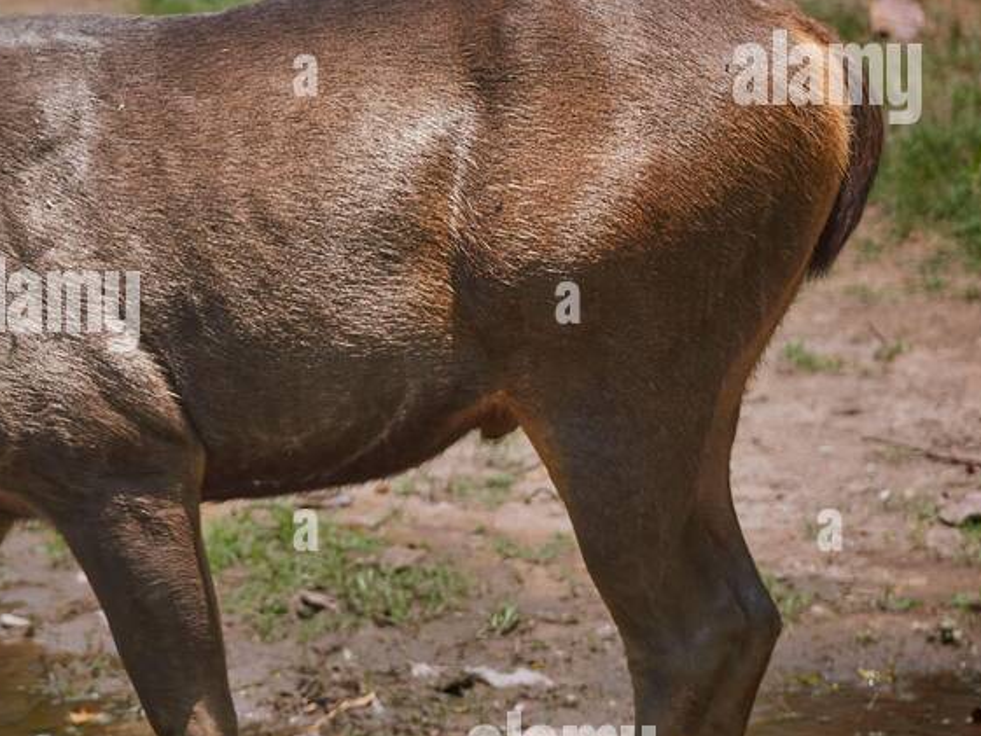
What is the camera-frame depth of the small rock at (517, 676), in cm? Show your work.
Opposite edges: (469, 670), (554, 684)
Real span across the line of sight ≈ 22.9 cm
Span in pixels = √((554 - 469)² + (684 - 670)²) = 86 px
Focal length ≈ 3210 px
Depth = focal length · real span / span in pixels = 3210 · 22.9 / 86 = 854.8 cm
